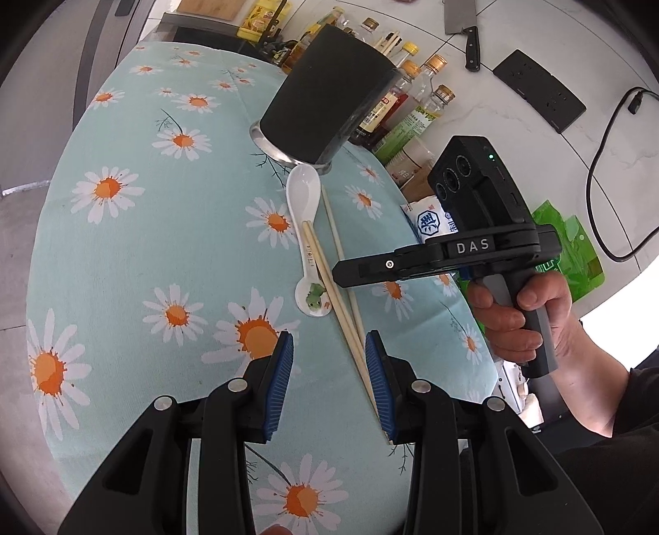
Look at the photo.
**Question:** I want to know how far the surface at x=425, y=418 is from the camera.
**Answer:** About 6.2 cm.

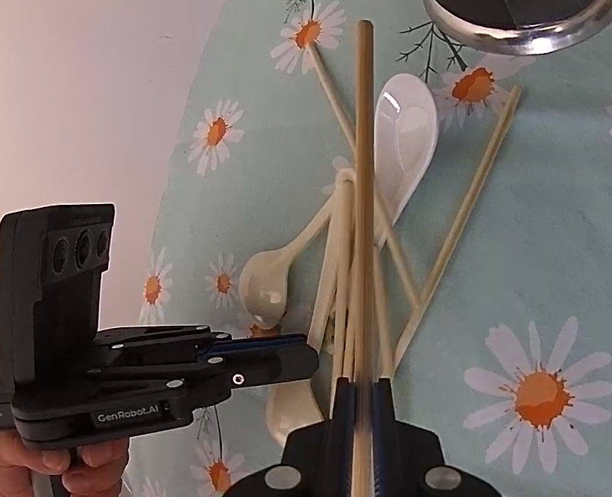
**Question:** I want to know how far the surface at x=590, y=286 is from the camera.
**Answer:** About 15.0 cm.

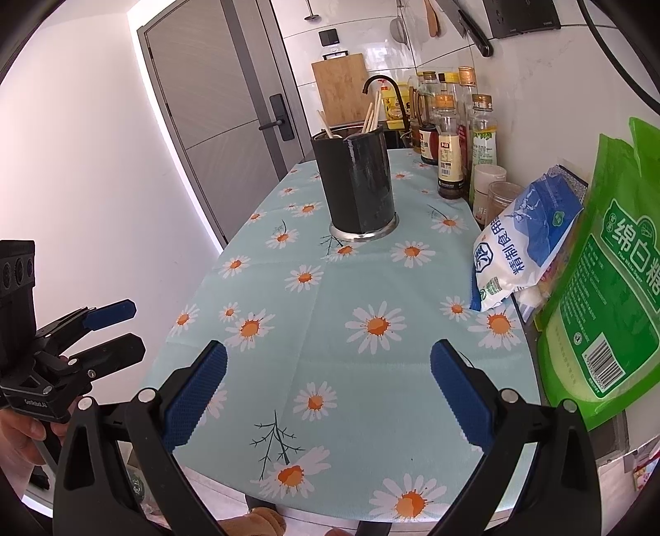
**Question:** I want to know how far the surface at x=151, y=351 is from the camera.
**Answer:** About 123.6 cm.

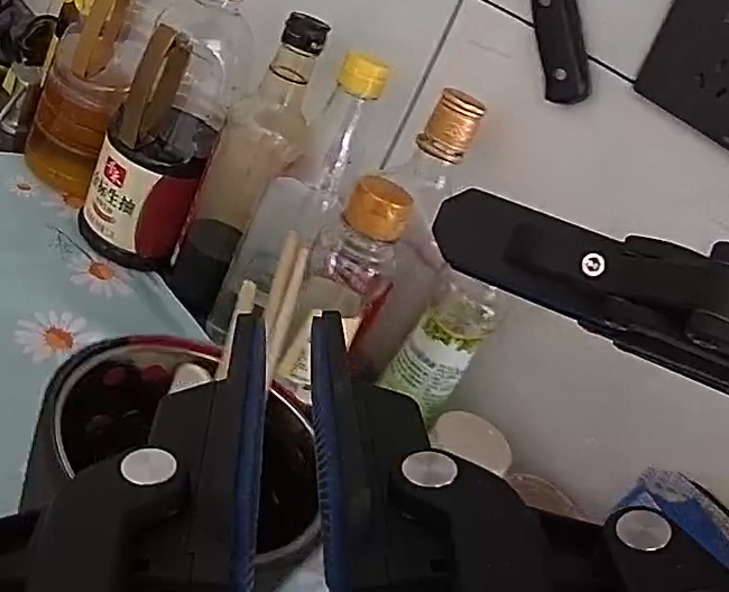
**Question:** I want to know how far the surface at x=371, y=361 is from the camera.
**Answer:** About 46.2 cm.

